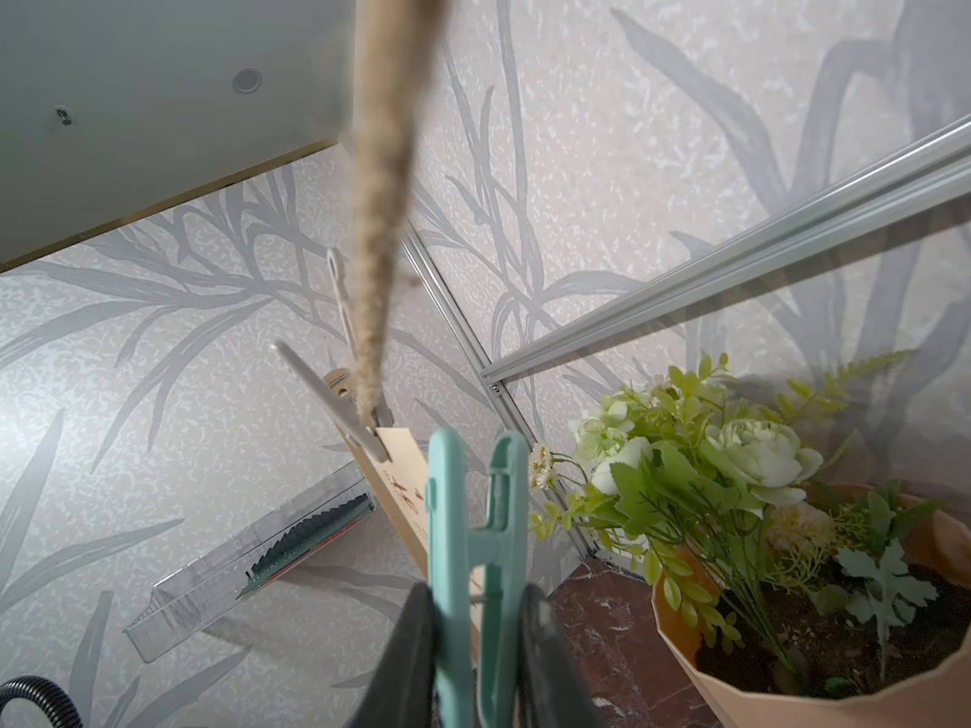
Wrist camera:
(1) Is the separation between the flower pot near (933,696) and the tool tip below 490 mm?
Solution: Yes.
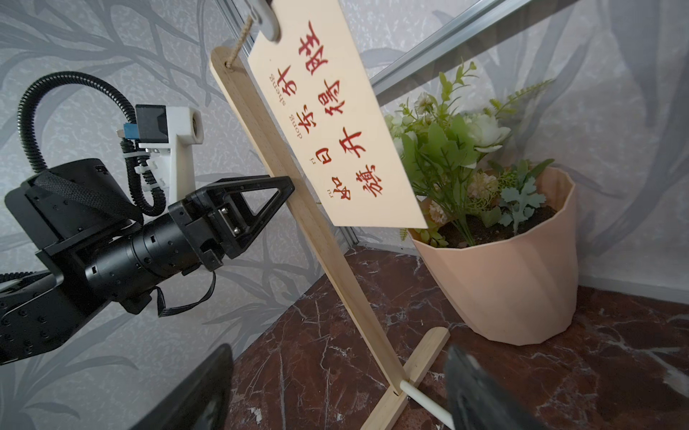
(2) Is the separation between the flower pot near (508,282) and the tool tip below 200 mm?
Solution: No.
